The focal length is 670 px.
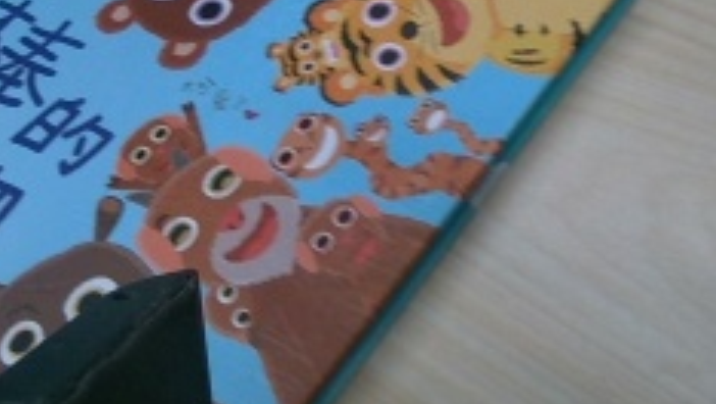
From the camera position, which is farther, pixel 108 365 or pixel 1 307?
pixel 1 307

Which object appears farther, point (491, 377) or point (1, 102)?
point (1, 102)

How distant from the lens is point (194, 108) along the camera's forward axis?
0.551 feet

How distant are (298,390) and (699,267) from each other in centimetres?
8.7

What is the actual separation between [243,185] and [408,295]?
4.4 cm

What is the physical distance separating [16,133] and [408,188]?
3.91 inches

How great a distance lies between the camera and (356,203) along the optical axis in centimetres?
14.5

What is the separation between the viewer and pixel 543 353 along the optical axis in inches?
5.19

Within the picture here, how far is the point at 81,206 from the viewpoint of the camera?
0.160 meters

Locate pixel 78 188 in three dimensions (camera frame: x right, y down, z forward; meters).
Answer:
(-0.063, -0.003, 0.163)

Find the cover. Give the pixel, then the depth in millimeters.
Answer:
[105, 114], 173 millimeters

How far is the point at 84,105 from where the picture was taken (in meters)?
0.176

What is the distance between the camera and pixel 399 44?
165mm

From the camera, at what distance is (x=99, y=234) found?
155mm

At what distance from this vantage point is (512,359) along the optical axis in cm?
13.3

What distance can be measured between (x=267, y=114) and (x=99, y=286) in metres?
0.053

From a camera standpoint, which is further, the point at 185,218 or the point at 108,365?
the point at 185,218

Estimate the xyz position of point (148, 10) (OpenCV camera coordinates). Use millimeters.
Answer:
(-54, -50, 189)
